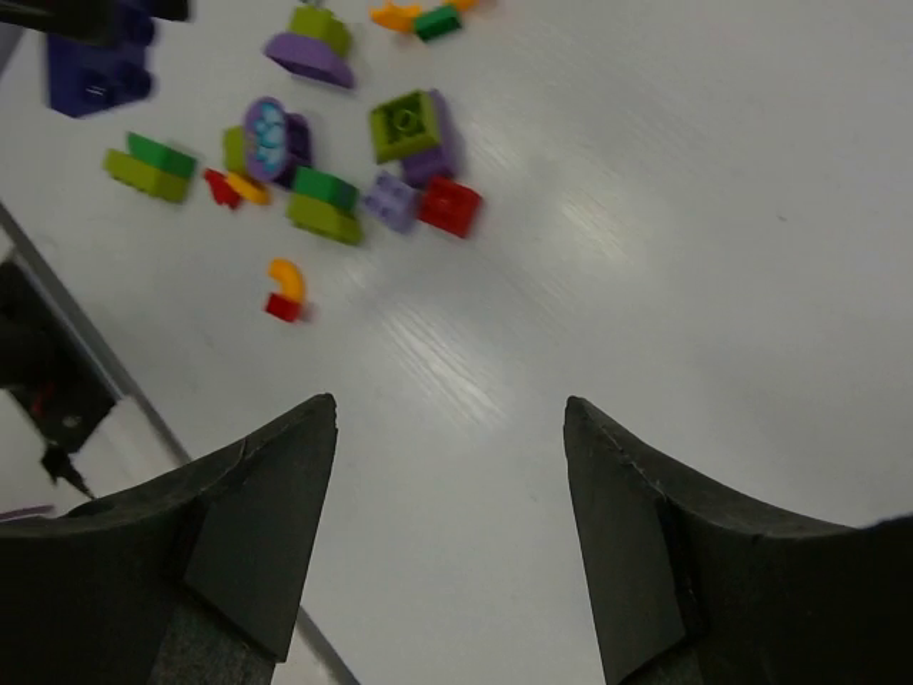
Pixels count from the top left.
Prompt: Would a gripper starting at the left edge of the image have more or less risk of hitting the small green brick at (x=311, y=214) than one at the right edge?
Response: more

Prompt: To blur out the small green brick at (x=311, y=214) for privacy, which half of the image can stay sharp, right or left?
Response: right

